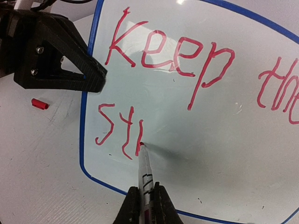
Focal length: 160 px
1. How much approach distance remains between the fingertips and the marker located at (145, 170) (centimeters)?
Approx. 1.8 centimeters.
